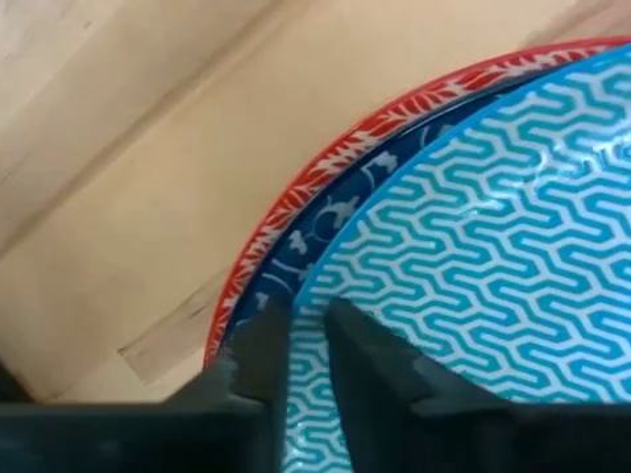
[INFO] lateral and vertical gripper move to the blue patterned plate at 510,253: 1.8 inches right and 0.8 inches up
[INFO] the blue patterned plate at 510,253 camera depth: 3.8 inches
